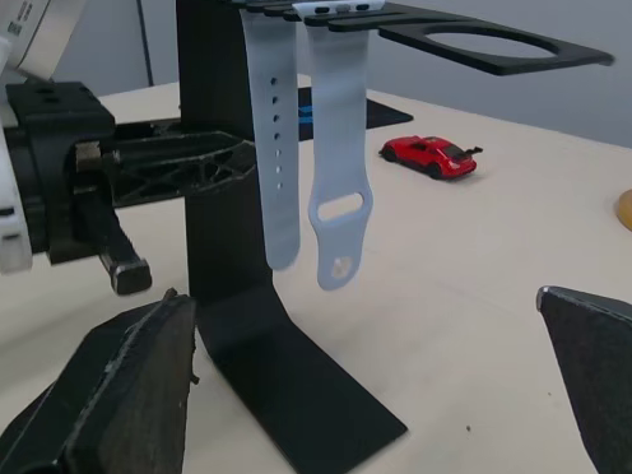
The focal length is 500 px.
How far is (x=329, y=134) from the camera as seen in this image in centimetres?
18.9

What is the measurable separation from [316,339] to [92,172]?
6.27 inches

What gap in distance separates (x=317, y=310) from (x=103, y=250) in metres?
0.174

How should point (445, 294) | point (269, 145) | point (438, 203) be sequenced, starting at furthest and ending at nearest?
1. point (438, 203)
2. point (445, 294)
3. point (269, 145)

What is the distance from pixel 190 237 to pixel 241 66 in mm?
86

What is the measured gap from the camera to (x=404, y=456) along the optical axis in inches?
8.51

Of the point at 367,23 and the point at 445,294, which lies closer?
the point at 367,23

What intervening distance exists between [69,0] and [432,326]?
0.239 metres

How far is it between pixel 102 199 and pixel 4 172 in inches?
1.21

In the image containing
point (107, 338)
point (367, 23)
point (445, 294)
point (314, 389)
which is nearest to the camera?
point (107, 338)

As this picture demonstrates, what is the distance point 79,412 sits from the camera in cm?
5.9

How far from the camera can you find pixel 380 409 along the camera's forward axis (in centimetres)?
23.8

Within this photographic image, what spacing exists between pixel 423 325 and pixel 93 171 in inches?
7.97

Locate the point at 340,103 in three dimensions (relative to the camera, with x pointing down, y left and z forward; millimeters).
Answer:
(-49, -9, 185)

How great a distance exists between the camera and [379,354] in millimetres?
274

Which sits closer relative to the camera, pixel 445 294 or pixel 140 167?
pixel 140 167

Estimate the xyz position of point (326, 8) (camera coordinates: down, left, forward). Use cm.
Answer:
(-7.1, -0.3, 15.6)

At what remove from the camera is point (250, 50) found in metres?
0.174

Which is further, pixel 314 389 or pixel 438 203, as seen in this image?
pixel 438 203

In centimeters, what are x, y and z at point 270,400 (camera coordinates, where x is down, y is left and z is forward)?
(8.0, 2.2, 24.1)

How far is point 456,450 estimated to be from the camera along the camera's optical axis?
8.61 inches

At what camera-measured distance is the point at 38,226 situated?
169 mm

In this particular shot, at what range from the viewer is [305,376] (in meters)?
0.255
